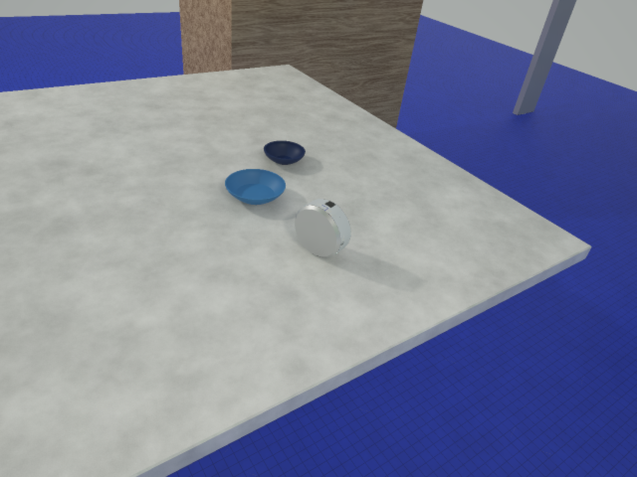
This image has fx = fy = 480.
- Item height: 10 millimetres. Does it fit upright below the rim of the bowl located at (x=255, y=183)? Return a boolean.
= true
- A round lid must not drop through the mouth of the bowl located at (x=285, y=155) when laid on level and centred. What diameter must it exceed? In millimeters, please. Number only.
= 76
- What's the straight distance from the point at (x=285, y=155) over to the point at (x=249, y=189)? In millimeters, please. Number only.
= 160
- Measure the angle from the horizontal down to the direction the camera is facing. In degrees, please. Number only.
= 36
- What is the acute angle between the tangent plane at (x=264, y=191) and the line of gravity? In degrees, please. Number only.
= 89
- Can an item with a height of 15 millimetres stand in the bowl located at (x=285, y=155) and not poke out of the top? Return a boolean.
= true
